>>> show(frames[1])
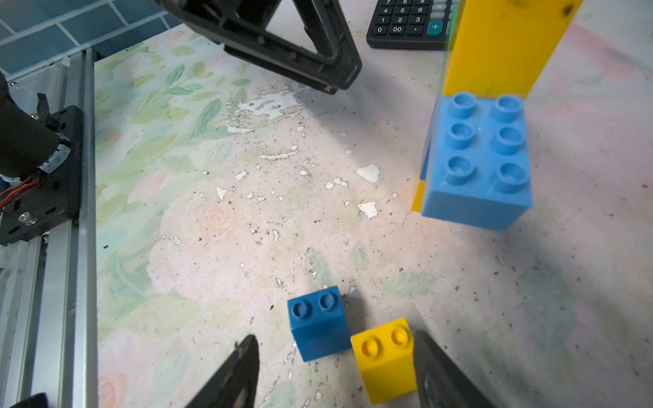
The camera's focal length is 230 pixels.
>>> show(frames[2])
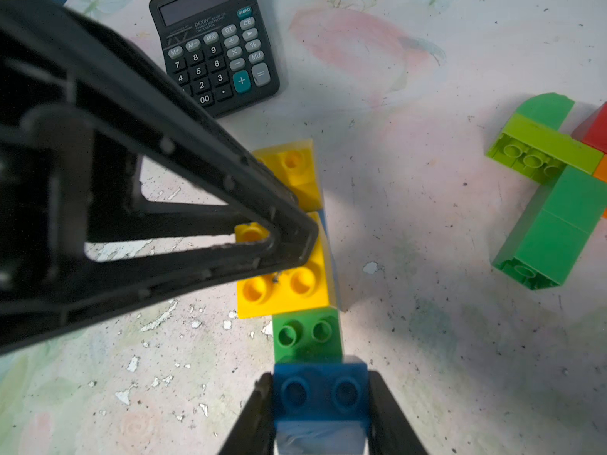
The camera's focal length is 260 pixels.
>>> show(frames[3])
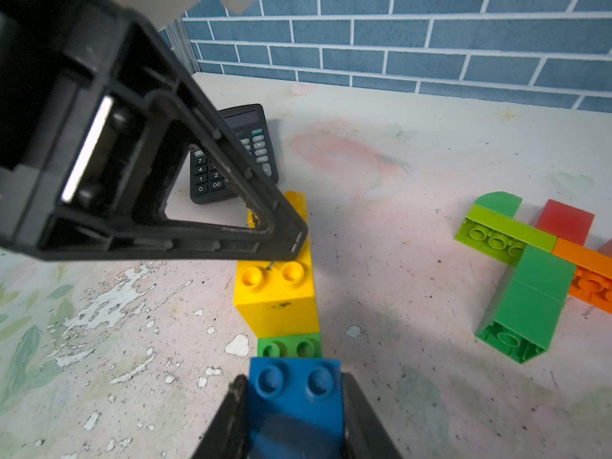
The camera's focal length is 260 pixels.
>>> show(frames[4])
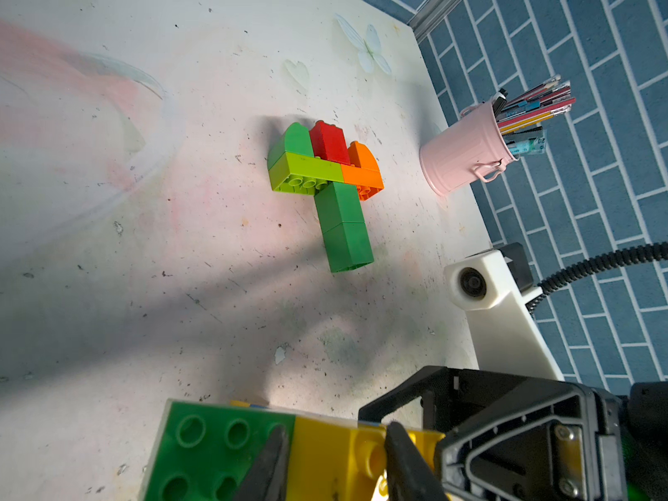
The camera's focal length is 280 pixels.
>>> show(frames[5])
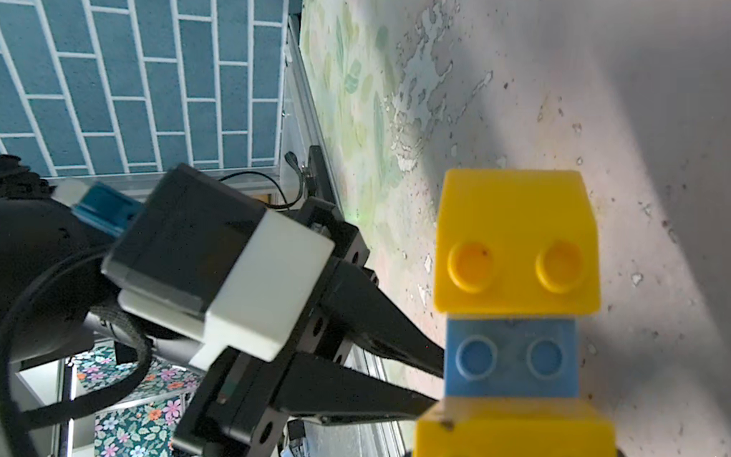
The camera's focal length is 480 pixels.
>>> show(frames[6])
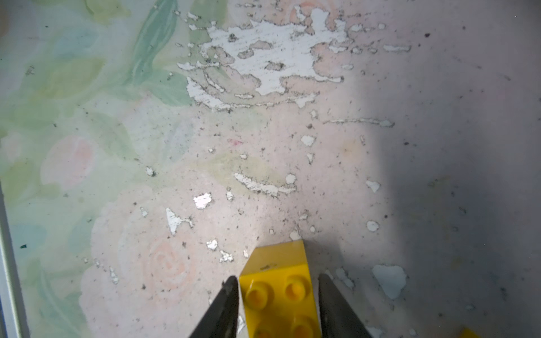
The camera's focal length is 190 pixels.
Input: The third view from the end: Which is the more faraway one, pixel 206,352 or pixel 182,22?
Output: pixel 182,22
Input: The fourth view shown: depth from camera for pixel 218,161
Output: 23.7 cm
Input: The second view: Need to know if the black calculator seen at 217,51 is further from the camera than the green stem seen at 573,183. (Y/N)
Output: Y
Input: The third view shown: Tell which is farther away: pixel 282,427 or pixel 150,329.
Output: pixel 150,329
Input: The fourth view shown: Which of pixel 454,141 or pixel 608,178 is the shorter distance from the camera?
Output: pixel 454,141
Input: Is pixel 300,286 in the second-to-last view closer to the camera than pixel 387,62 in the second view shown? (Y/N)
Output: Y
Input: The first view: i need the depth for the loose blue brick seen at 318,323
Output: 13.0 cm
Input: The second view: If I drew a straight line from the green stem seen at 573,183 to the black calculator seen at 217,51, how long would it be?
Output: 34.8 cm
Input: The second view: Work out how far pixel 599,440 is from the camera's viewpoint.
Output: 15.7 cm
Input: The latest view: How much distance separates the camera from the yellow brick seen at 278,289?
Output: 8.1 cm
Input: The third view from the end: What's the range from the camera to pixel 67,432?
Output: 13.9 cm
